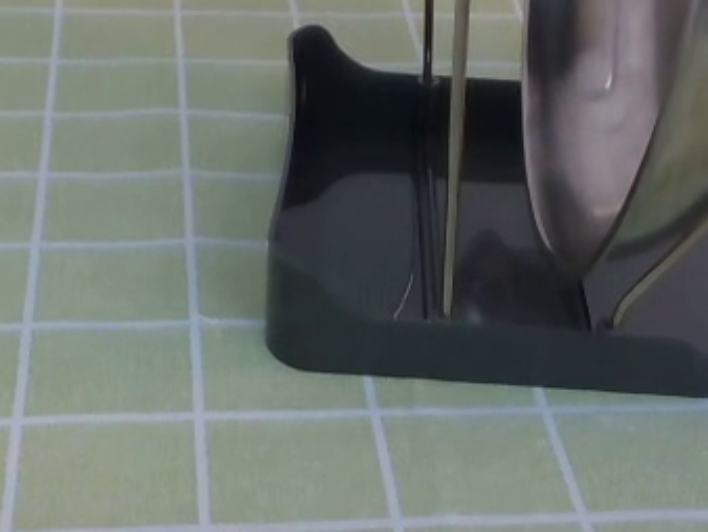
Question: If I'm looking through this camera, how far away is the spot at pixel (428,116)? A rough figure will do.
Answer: Roughly 49 centimeters from the viewpoint.

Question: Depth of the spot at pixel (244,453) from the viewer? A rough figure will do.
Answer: Approximately 34 centimeters.

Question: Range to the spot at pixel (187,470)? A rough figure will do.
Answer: The spot at pixel (187,470) sits about 34 centimeters away.

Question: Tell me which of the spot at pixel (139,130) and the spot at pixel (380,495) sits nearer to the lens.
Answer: That's the spot at pixel (380,495).

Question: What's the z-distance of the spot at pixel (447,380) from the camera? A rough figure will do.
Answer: Around 37 centimeters.

